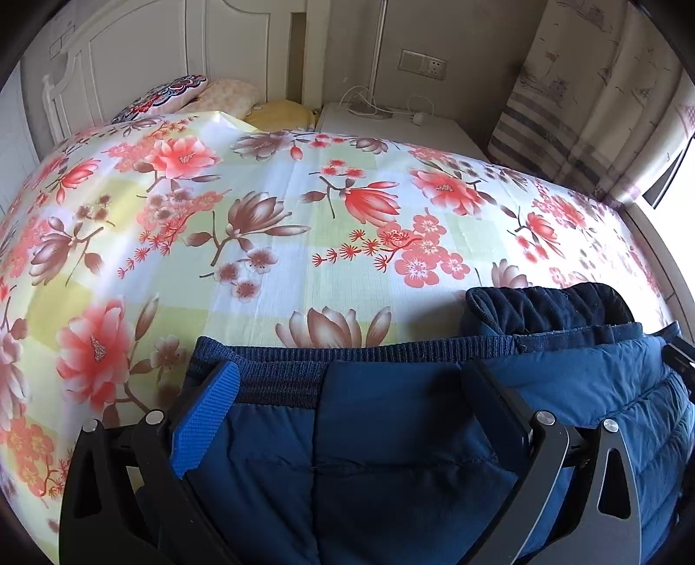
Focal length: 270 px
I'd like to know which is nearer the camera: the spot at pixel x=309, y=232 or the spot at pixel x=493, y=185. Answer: the spot at pixel x=309, y=232
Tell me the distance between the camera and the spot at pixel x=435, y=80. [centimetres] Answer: 73.3 cm
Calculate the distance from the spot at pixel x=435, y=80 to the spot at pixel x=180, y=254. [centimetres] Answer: 103.0 cm
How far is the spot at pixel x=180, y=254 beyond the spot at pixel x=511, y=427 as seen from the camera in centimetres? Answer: 10.3 cm
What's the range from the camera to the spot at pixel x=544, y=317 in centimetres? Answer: 15.2 cm
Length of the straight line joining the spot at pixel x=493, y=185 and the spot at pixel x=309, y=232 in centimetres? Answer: 24.3 cm
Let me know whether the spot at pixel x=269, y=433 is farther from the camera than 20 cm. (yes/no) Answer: no
